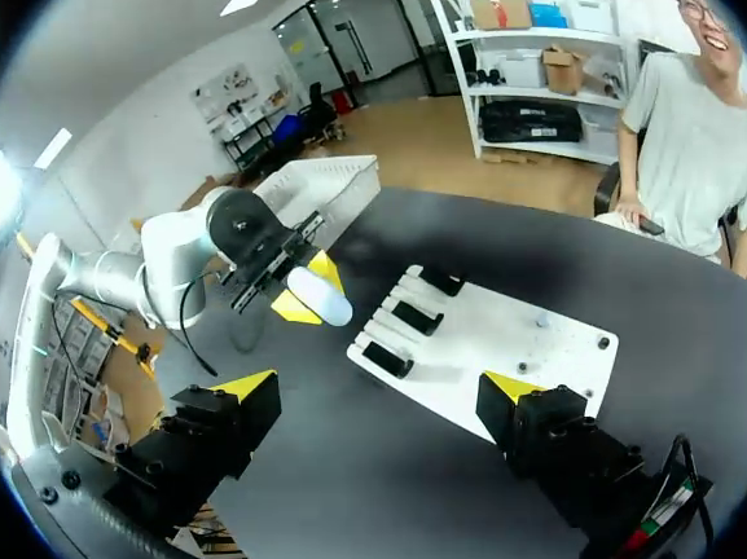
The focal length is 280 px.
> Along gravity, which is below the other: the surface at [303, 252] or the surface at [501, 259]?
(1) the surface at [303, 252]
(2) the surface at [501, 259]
(2)
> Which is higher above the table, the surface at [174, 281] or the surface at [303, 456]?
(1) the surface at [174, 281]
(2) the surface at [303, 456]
(1)
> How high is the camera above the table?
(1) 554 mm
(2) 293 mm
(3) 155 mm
(2)
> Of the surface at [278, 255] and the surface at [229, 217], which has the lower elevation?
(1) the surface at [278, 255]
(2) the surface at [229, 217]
(1)
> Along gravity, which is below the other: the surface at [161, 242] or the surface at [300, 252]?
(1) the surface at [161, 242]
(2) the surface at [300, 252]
(2)
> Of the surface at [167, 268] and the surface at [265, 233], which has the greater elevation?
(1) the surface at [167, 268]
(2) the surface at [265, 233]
(1)
